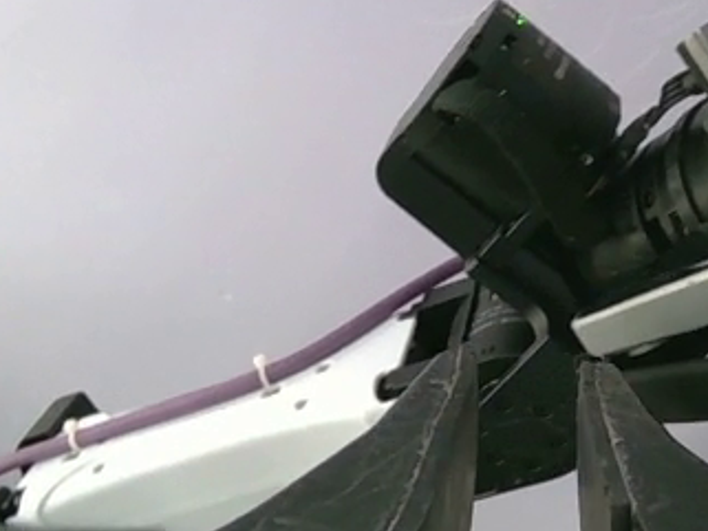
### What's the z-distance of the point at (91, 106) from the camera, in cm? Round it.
Close to 71cm.

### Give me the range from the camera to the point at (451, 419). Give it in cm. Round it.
12cm or so.

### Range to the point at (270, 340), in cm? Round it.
I'd estimate 76cm.

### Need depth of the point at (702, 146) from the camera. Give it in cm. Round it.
About 24cm from the camera.

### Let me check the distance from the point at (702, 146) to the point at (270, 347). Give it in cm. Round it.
roughly 55cm

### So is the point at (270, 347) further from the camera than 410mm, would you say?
Yep

